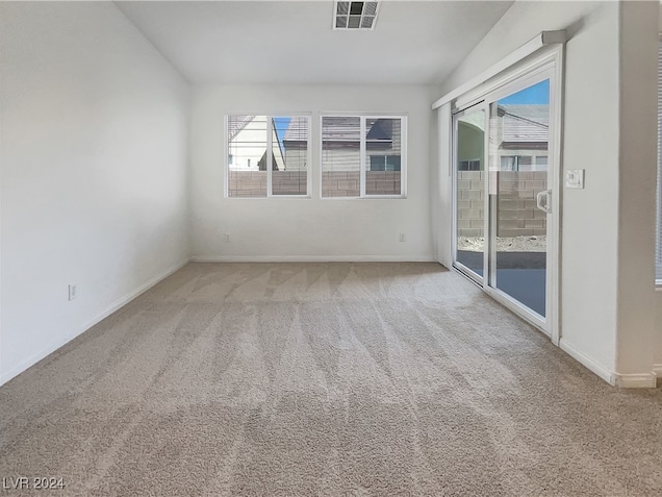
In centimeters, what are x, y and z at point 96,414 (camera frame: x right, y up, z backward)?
(-112, -79, -221)

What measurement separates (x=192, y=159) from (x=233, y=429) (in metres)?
5.24

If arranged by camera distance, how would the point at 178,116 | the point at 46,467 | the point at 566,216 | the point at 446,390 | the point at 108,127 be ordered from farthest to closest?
the point at 178,116 → the point at 108,127 → the point at 566,216 → the point at 446,390 → the point at 46,467

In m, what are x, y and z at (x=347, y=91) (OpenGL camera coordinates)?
(0.23, 2.23, -6.58)

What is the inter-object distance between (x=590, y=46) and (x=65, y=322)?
383cm

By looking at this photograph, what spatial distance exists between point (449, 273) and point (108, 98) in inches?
164

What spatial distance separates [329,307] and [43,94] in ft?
8.77

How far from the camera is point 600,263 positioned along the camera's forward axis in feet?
8.72

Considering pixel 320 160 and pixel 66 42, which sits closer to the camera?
pixel 66 42

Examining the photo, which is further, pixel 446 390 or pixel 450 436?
pixel 446 390

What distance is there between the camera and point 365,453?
188 cm

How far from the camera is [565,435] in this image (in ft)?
6.56

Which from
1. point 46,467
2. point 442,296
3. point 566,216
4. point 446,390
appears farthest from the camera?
point 442,296

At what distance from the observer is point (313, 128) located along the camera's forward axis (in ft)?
21.9

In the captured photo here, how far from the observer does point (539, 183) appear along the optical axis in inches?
143

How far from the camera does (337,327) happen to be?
3603mm

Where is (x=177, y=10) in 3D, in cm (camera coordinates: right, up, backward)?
(-131, 203, -397)

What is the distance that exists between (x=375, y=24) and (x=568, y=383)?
343 centimetres

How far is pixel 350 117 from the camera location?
6703mm

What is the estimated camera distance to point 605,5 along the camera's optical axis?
2563mm

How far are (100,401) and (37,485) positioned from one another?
68 centimetres

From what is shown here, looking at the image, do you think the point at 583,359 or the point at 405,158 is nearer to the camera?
the point at 583,359

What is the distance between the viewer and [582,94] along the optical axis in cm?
283
